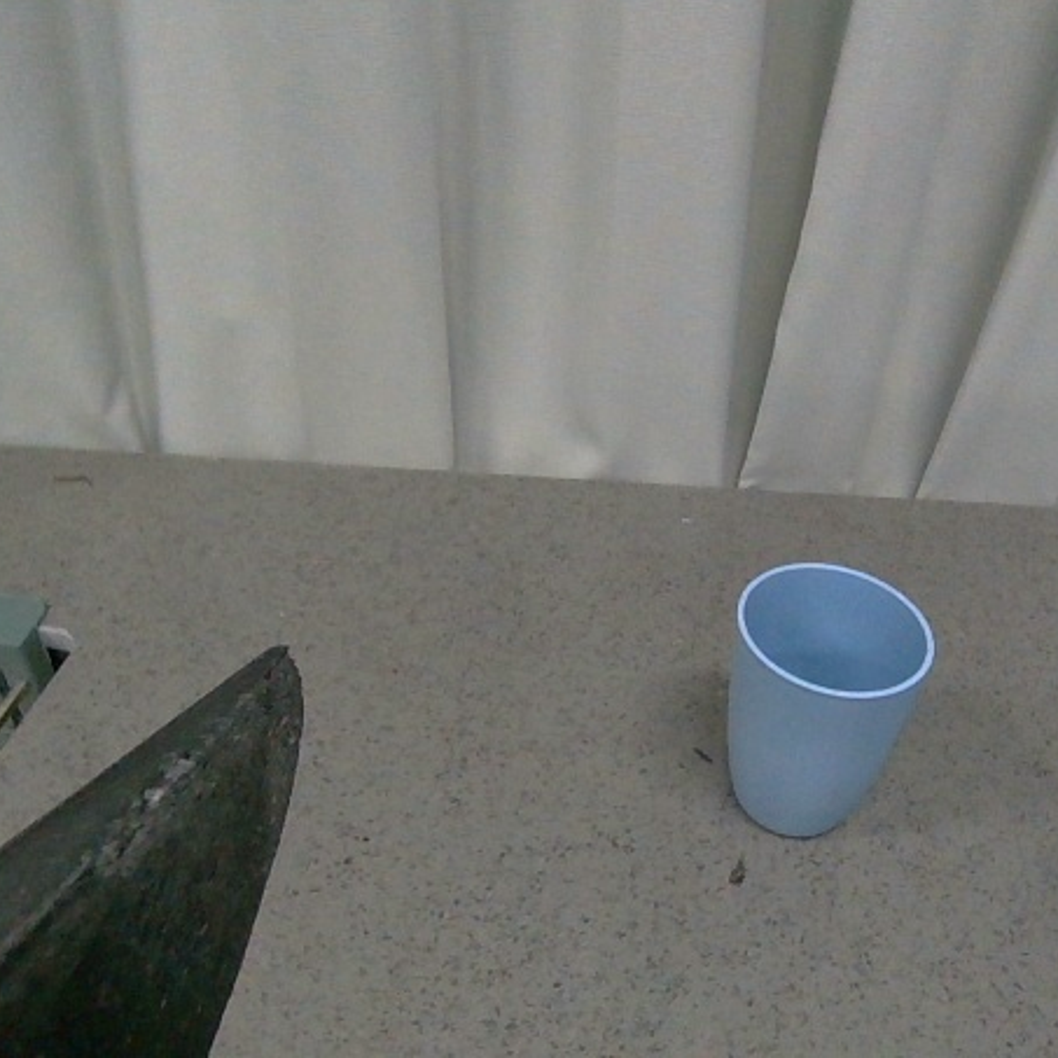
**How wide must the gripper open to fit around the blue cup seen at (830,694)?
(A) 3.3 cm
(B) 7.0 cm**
B

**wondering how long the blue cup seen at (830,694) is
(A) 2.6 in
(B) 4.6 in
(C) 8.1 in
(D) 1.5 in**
B

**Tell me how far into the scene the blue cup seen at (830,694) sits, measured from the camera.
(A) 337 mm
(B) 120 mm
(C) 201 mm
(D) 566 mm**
A

